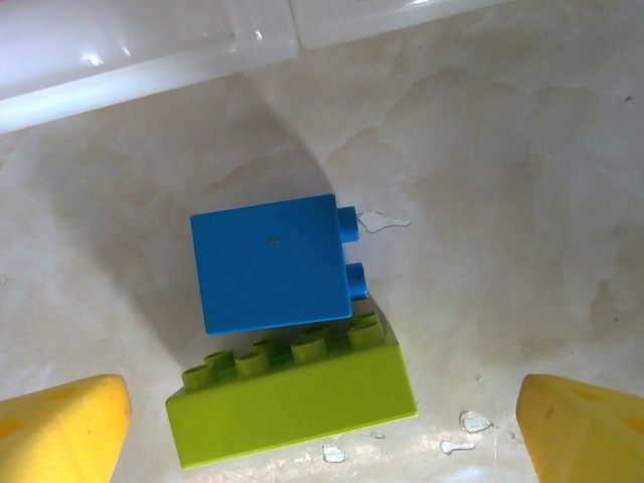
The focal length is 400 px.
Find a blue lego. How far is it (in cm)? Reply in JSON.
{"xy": [269, 265], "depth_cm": 10.1}
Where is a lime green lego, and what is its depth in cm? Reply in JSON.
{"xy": [292, 403], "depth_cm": 10.0}
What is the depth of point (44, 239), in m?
0.140
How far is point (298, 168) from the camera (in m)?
0.133
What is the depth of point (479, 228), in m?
0.128
